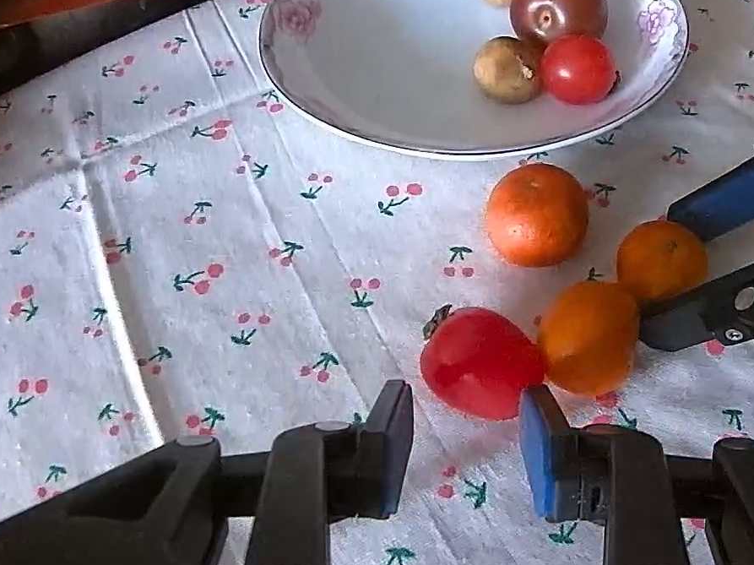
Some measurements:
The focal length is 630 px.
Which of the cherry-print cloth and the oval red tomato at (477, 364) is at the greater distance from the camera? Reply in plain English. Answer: Between the oval red tomato at (477, 364) and the cherry-print cloth, the one that lies farther from the camera is the cherry-print cloth.
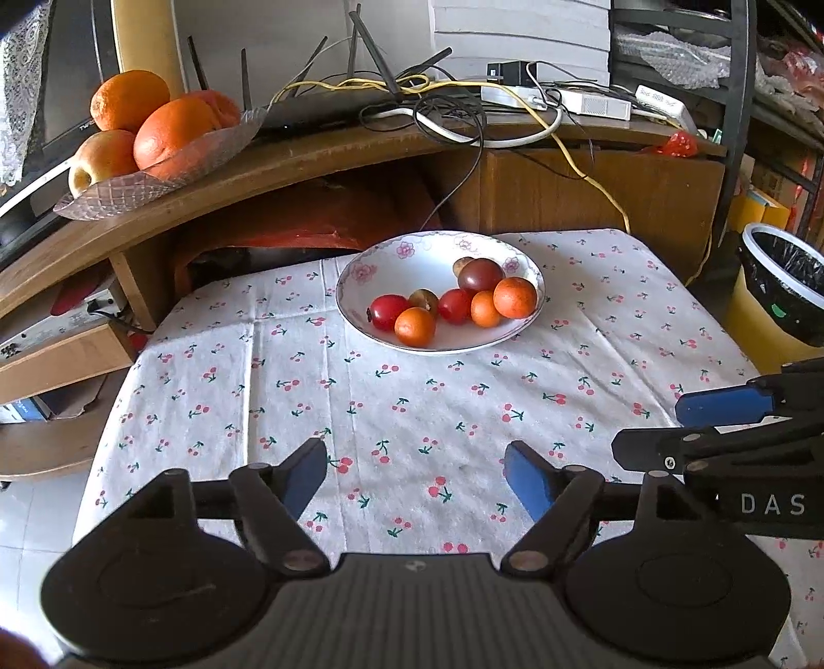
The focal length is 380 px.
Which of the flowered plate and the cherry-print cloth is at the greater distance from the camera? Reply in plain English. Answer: Between the cherry-print cloth and the flowered plate, the one that lies farther from the camera is the flowered plate.
